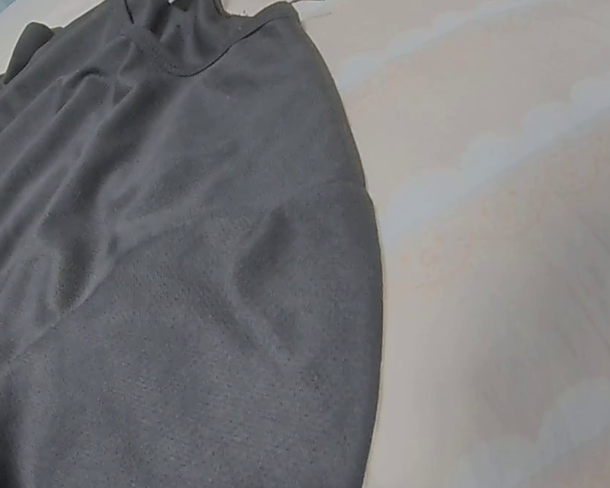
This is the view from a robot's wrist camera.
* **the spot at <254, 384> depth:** 9.3 cm
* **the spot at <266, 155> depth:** 15.0 cm
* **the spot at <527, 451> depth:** 8.2 cm
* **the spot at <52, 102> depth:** 23.3 cm
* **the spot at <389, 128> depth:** 15.0 cm
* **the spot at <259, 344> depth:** 10.0 cm
